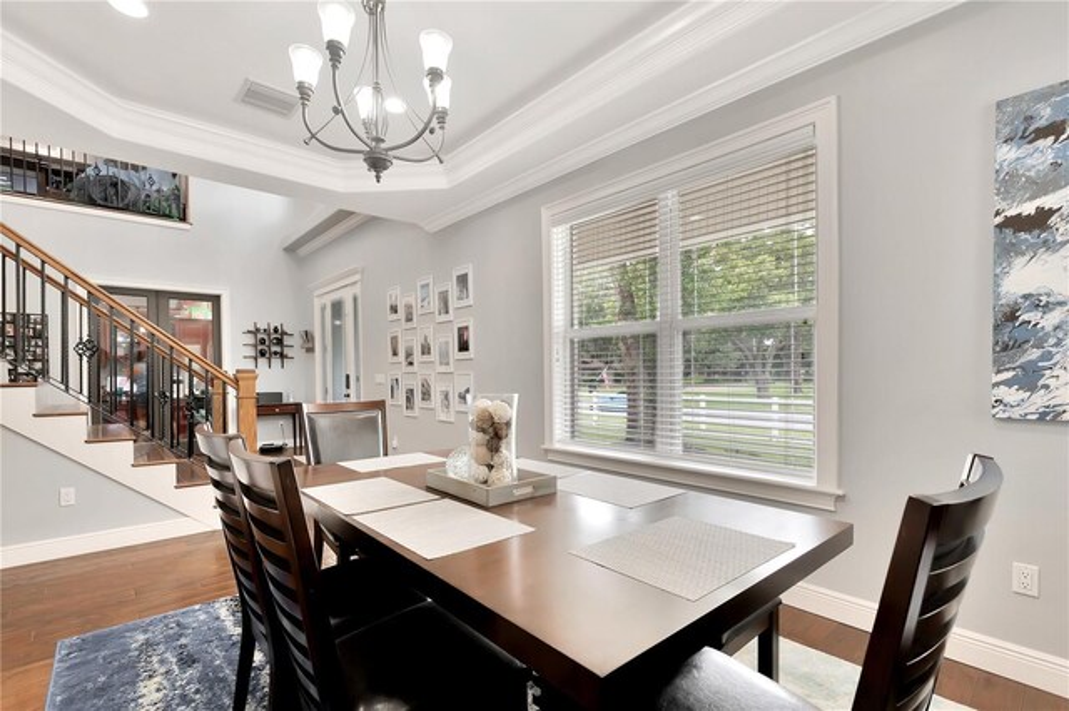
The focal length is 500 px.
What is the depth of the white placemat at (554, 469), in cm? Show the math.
Edge pixels: (516, 459), (582, 472)
Real span ≈ 26.6 cm
Apparent span = √((582 - 516)² + (472 - 459)²) = 67 px
Distance from the camera = focal length × real span / apparent span = 500 × 26.6 / 67 = 198.5 cm
